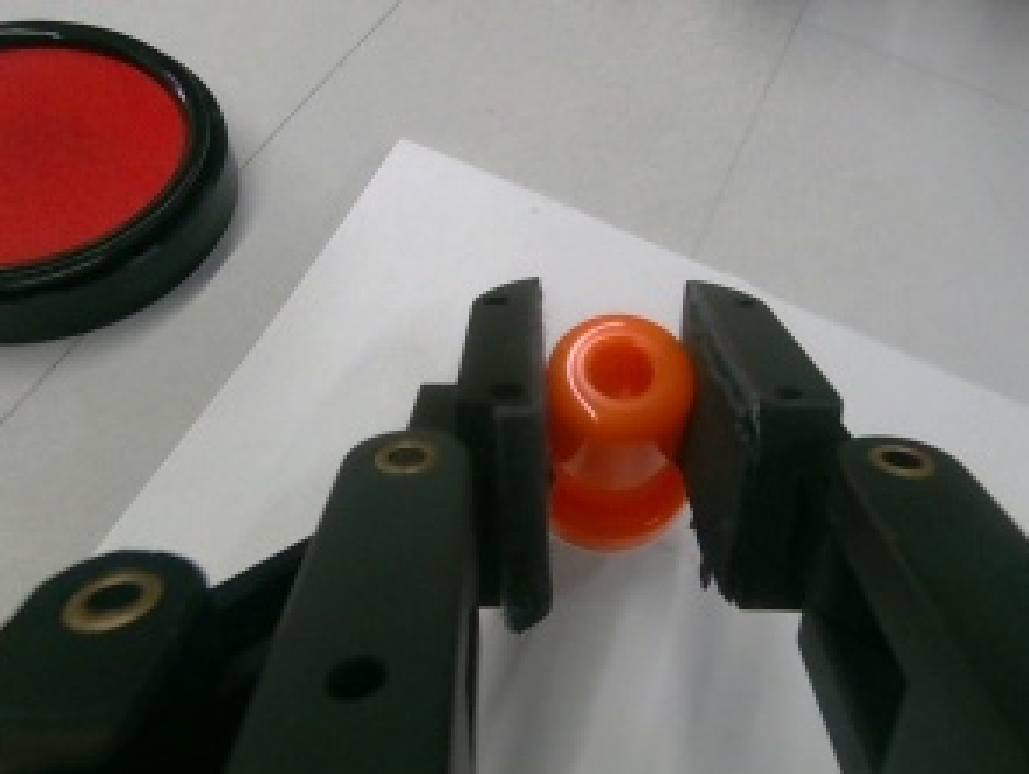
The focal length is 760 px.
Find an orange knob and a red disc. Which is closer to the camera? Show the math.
Orange knob: at (617, 376), depth ≈ 10.1 cm
Red disc: at (15, 148), depth ≈ 13.4 cm
Depths: 10.1 < 13.4
Closer: orange knob
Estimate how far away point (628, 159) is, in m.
0.17
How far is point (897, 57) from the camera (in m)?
0.20
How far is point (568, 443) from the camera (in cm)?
9.8
